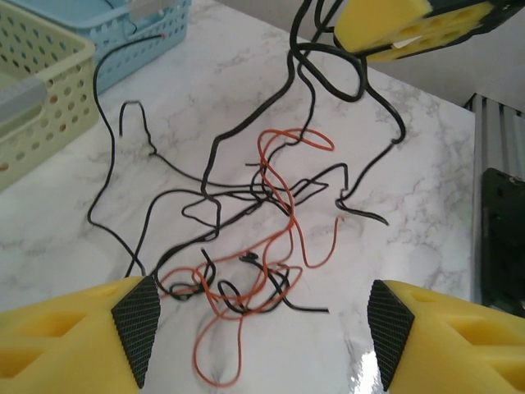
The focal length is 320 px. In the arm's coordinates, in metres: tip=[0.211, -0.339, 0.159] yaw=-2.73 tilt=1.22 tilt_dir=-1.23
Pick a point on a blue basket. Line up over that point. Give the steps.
Blue basket: at (104, 22)
Where the gripper would land: (221, 386)
Gap right in the picture ≈ -0.147 m
Gap up in the picture ≈ 0.277 m
Picture right, in the arm's axes = (cos(yaw), sin(yaw)) = (cos(-2.73), sin(-2.73)) = (-0.916, -0.400)
Picture up, in the arm's axes = (-sin(yaw), cos(yaw)) = (0.400, -0.916)
Move = gap right × picture right + gap up × picture up = -0.147 × (-0.916, -0.400) + 0.277 × (0.400, -0.916) = (0.245, -0.195) m
Target = tip + move = (0.211, -0.339) + (0.245, -0.195) = (0.456, -0.534) m
Distance to move = √(0.245² + (-0.195)²) = 0.313 m
Lined up to begin with (within 0.02 m)? 0.313 ≥ 0.02, so no
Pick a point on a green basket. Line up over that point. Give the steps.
Green basket: at (47, 108)
Where the gripper would land: (221, 386)
Gap right in the picture ≈ -0.168 m
Gap up in the picture ≈ 0.181 m
Picture right, in the arm's axes = (cos(yaw), sin(yaw)) = (cos(-2.73), sin(-2.73)) = (-0.916, -0.400)
Picture up, in the arm's axes = (-sin(yaw), cos(yaw)) = (0.400, -0.916)
Move = gap right × picture right + gap up × picture up = -0.168 × (-0.916, -0.400) + 0.181 × (0.400, -0.916) = (0.226, -0.099) m
Target = tip + move = (0.211, -0.339) + (0.226, -0.099) = (0.437, -0.438) m
Distance to move = √(0.226² + (-0.099)²) = 0.247 m
Lined up to begin with (within 0.02 m)? 0.247 ≥ 0.02, so no
